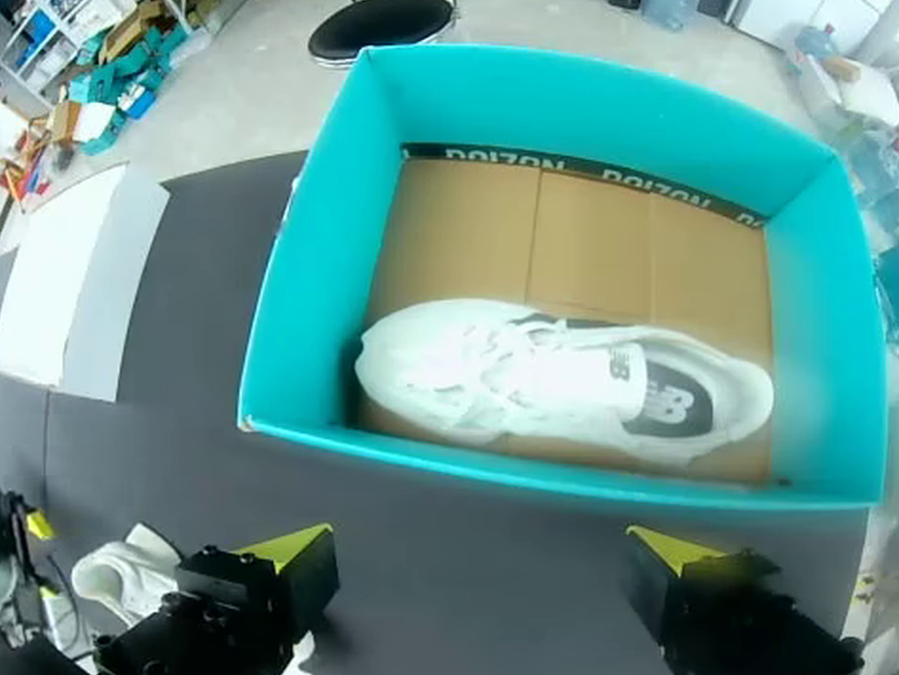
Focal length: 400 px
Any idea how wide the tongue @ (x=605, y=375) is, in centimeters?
3.6 cm.
